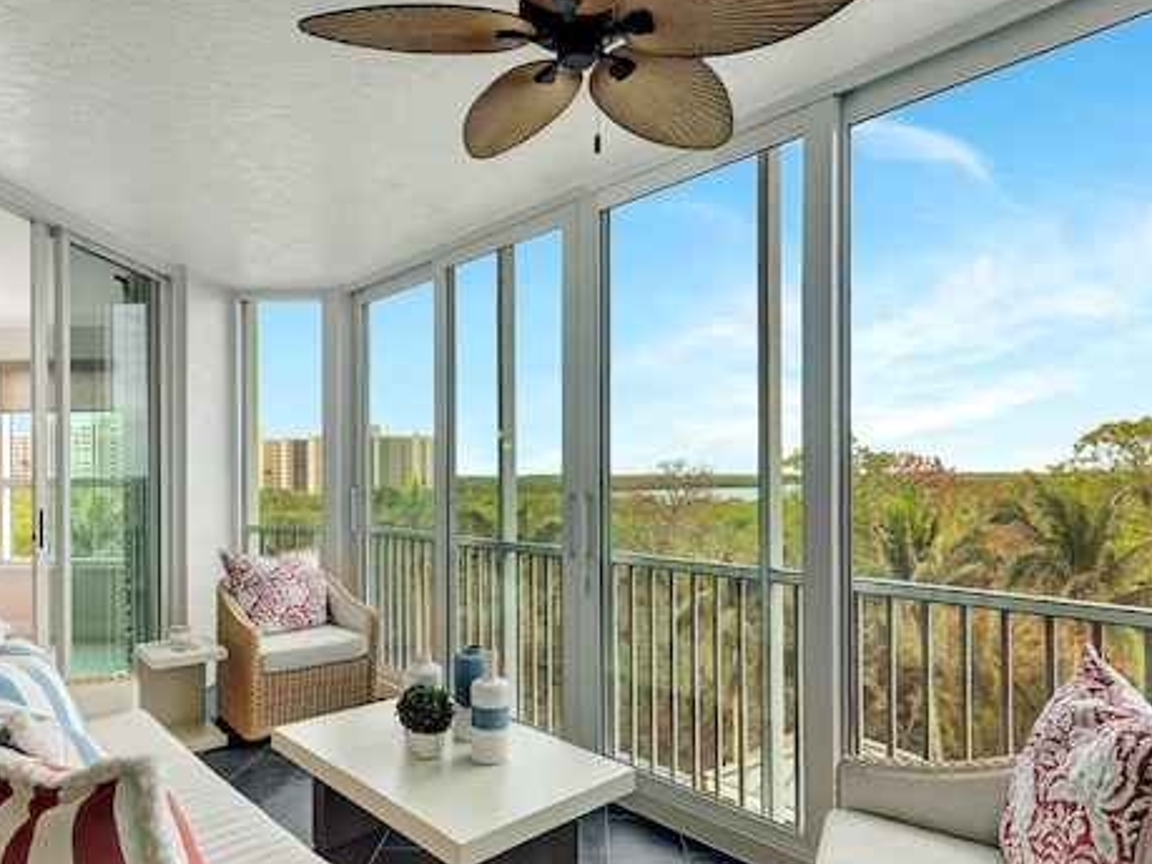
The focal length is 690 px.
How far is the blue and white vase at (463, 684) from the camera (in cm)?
224.0
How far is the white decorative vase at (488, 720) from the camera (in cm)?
207.6
